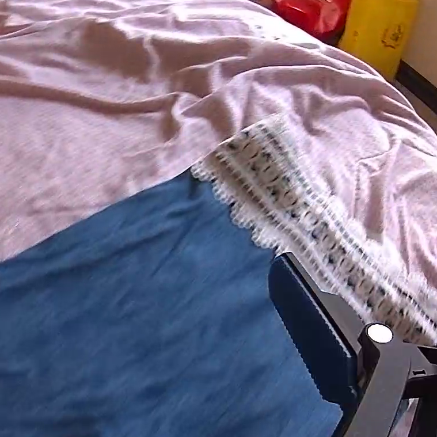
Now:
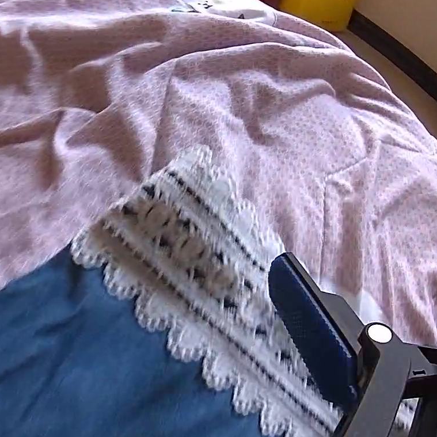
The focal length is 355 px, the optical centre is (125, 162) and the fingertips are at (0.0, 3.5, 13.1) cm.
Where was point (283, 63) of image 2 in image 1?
[330, 81]
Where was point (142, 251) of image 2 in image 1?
[239, 172]
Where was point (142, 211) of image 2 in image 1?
[241, 146]
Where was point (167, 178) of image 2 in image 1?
[256, 128]
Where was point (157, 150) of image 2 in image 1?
[243, 124]
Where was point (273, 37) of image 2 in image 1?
[324, 62]
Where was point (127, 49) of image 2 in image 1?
[223, 59]
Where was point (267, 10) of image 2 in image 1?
[320, 44]
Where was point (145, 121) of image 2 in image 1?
[236, 106]
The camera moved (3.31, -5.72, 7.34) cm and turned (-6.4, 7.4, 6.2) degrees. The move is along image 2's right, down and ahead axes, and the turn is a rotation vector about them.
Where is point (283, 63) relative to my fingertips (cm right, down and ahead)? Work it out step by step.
In image 1: (330, 81)
Lens distortion: too large to triangulate
Estimated depth ≈ 22.1 cm
Right of the camera ≈ 10.9 cm
Down from the camera ≈ -6.8 cm
Offset = (right, down, depth) − fingertips = (10.9, -6.8, 22.1) − (0.0, 3.5, 13.1) = (10.9, -10.3, 9.0) cm
Between the fingers? no
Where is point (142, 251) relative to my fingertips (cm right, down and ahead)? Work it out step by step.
In image 1: (239, 172)
Lens distortion: small
Without the rotation = (239, 172) rotated by (6.4, -7.4, -6.2) degrees = (189, 123)
Disparity in y = 123 − 251 = -128 px
Pixels from centre = 123 − 162 = -39 px
Depth = (focal length × move down − pixels from centre × move ahead) ÷ disparity = (355 × (-5.72) − (-39) × 7.34) ÷ (-128) = (-2030.6 − (-286.26)) ÷ (-128) = -1744.34 ÷ (-128) = 13.6 cm
Right of the camera = (x − centre x) × depth ÷ focal length = (142 − 125) × 13.6 ÷ 355 = 0.7 cm
Down from the camera = (y − centre y) × depth ÷ focal length = (251 − 162) × 13.6 ÷ 355 = 3.4 cm
Offset = (right, down, depth) − fingertips = (0.7, 3.4, 13.6) − (0.0, 3.5, 13.1) = (0.7, -0.1, 0.5) cm
Between the fingers? maybe
